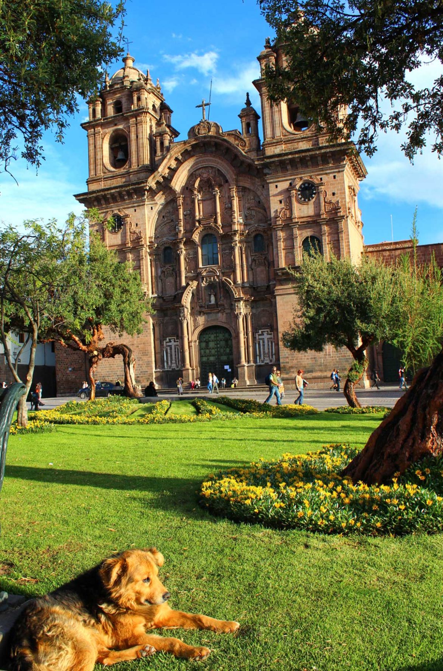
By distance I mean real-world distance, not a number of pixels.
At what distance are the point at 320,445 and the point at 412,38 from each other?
266 inches

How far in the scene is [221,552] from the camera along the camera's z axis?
4254 mm

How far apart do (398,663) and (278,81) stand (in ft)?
29.1

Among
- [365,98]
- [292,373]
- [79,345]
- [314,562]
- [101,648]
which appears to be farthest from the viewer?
[292,373]

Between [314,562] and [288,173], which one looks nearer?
[314,562]

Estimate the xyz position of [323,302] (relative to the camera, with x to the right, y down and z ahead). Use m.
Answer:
(3.44, -1.13, 17.94)

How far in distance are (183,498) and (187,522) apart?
84 centimetres

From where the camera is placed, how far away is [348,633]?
2.99 meters

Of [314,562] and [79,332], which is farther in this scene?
[79,332]

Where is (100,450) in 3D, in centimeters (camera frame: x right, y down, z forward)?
(-228, 217, 1002)

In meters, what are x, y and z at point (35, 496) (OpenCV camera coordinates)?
(-2.19, 1.90, 6.24)

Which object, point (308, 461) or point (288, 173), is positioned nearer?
point (308, 461)

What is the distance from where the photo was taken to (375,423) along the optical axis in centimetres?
1345

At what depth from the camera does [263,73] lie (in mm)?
9305

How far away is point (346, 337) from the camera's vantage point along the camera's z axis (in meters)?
18.8

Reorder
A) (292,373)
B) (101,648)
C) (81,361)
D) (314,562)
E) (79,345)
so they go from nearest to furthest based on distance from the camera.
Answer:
(101,648) → (314,562) → (79,345) → (292,373) → (81,361)

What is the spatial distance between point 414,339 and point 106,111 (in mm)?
30629

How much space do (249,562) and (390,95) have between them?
304 inches

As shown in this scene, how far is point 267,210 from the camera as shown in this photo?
34.1m

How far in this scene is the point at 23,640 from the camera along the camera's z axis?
2.51 meters

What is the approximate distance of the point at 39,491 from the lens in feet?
21.3

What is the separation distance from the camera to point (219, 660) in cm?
278

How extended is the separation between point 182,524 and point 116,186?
34.7 meters
